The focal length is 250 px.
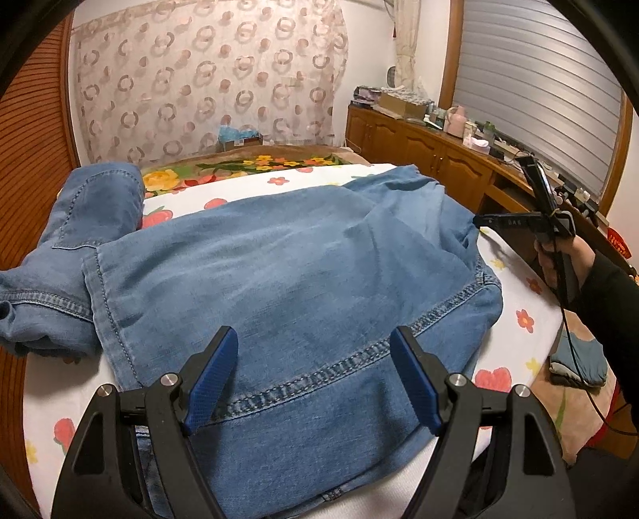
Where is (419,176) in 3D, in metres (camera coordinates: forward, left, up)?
(0.423, -0.206, 0.178)

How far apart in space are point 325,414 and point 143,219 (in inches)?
13.14

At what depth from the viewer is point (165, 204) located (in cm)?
31.6

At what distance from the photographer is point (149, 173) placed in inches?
39.90

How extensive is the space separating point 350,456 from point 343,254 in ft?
0.47

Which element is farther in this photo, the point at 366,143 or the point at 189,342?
the point at 366,143

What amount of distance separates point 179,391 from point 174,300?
91 mm

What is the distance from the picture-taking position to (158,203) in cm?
31.8

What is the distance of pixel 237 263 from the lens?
0.18 meters

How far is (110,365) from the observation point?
0.11 m

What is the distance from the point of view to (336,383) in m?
0.12

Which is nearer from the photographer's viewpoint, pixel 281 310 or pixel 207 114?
pixel 281 310

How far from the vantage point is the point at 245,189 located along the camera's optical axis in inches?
13.95

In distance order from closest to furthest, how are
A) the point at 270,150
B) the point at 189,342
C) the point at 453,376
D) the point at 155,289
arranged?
the point at 453,376
the point at 189,342
the point at 155,289
the point at 270,150

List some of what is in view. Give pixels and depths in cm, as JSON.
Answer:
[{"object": "floral sheet", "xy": [515, 331], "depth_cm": 19.3}]

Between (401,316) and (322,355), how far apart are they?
6.3 centimetres

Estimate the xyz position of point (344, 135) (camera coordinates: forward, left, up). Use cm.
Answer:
(209.4, -30.0, 125.5)

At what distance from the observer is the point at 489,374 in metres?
0.16
